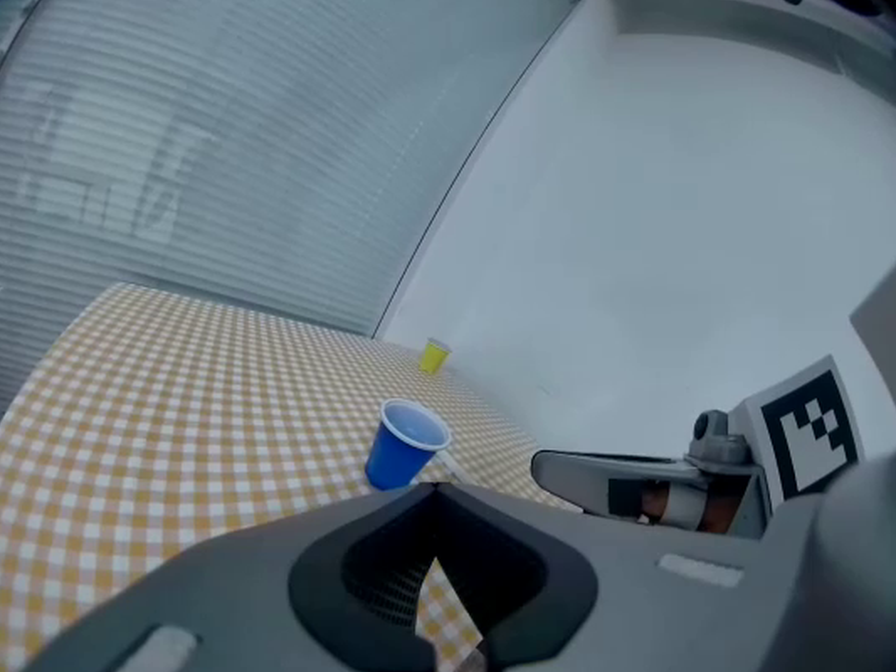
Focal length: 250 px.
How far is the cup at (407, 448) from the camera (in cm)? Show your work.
Real size ≈ 5.6 cm
Edges: (373, 439), (433, 455)
Size in the image = √((433 − 373)² + (455 − 439)²) = 62 px
Depth = focal length × real size / size in the image = 250 × 5.6 / 62 = 22.6 cm
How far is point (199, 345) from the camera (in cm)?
26.7
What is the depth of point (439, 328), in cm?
83.3
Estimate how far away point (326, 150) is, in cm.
39.6
